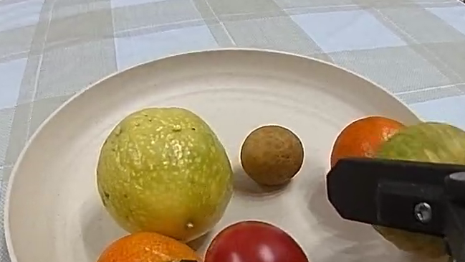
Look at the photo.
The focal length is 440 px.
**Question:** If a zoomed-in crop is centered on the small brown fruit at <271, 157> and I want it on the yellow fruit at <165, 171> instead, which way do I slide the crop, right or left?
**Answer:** left

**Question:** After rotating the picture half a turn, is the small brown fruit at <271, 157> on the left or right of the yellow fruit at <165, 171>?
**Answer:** left

